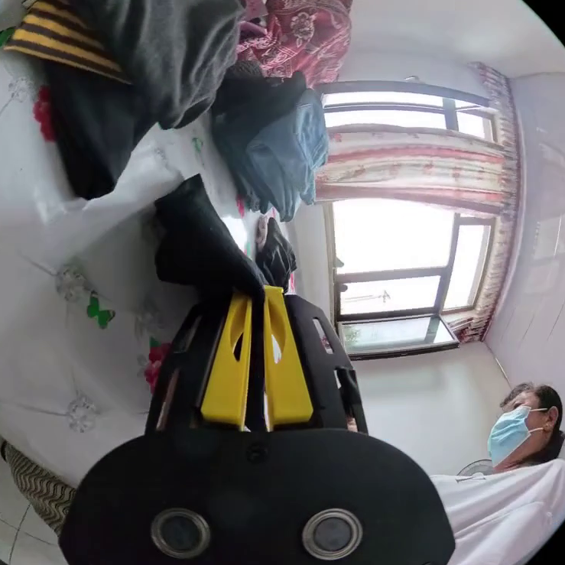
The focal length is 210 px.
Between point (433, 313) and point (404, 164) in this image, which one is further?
point (433, 313)

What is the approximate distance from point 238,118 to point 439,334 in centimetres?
310.6

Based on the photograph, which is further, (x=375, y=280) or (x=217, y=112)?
(x=375, y=280)

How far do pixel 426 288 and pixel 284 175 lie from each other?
2.694m

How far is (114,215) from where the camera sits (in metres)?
0.181

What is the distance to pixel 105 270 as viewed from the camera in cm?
16.9

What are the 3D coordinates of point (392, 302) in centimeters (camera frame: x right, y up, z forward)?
(142.3, -24.7, 258.4)

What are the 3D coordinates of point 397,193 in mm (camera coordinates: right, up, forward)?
(1041, 795, 1700)

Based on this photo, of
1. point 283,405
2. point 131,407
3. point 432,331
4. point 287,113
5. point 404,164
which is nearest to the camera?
point 283,405

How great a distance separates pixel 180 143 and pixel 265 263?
19.86 inches

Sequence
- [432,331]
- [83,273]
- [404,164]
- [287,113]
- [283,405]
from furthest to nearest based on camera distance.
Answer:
[432,331]
[404,164]
[287,113]
[83,273]
[283,405]

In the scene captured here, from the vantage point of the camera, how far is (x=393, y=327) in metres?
2.576

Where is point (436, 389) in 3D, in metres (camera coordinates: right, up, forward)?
(1.703, -1.138, 1.837)

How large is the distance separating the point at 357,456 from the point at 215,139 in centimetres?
56.2

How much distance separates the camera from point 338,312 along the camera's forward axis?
2610 millimetres

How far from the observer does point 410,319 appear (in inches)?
103.53

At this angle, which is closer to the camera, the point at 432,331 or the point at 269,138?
the point at 269,138

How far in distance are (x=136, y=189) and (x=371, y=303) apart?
9.064 feet

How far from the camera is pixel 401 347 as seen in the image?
2269 millimetres

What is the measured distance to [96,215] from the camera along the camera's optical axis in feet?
0.516

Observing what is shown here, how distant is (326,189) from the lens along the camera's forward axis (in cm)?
177.0

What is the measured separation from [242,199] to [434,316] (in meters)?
3.068

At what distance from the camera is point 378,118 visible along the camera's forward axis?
5.020ft
